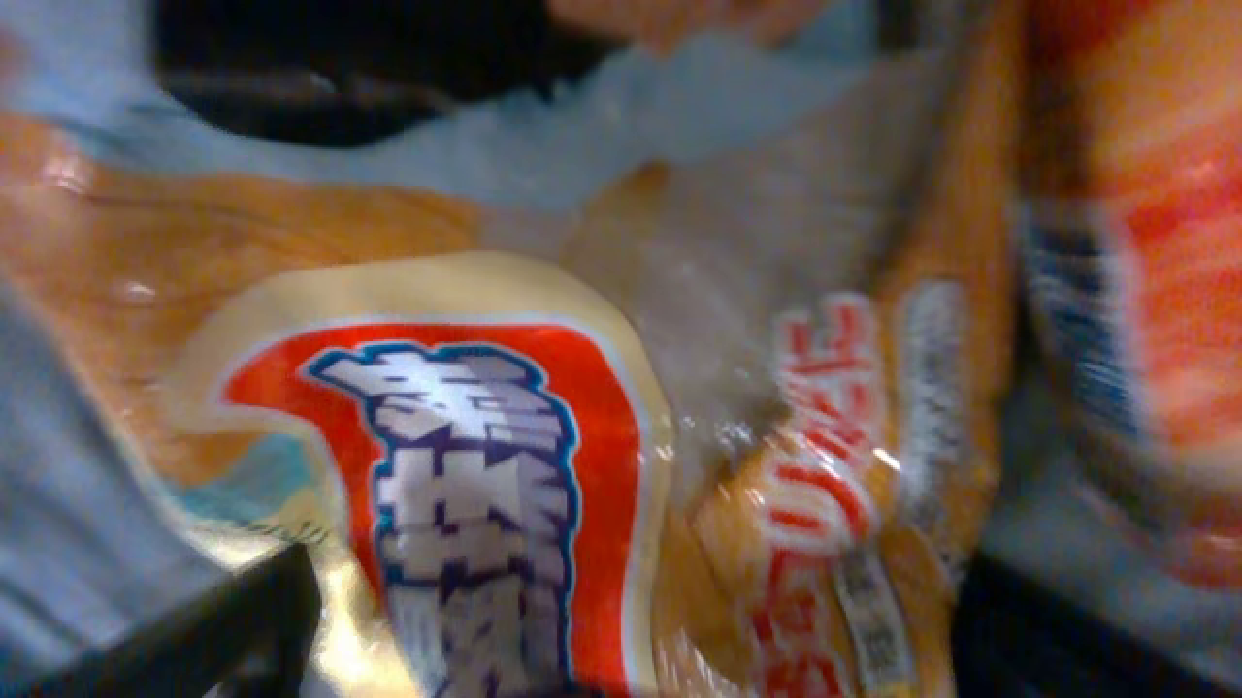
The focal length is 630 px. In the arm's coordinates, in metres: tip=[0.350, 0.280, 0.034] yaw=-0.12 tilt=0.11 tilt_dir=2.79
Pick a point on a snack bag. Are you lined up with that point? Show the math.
Snack bag: pixel (1132, 171)
Spot straight below the gripper: (625, 517)
Gap right in the picture ≈ 0.046 m
Gap up in the picture ≈ 0.062 m
Picture right, in the arm's axes = (cos(yaw), sin(yaw)) = (cos(-0.12), sin(-0.12)) = (0.993, -0.120)
Picture up, in the arm's axes = (-sin(yaw), cos(yaw)) = (0.120, 0.993)
Move = gap right × picture right + gap up × picture up = 0.046 × (0.993, -0.120) + 0.062 × (0.120, 0.993) = (0.053, 0.056) m
Target = tip + move = (0.350, 0.280) + (0.053, 0.056) = (0.403, 0.336) m
Length of the move = √(0.053² + 0.056²) = 0.077 m
Lined up (within 0.02 m)? 0.077 ≥ 0.02, so no
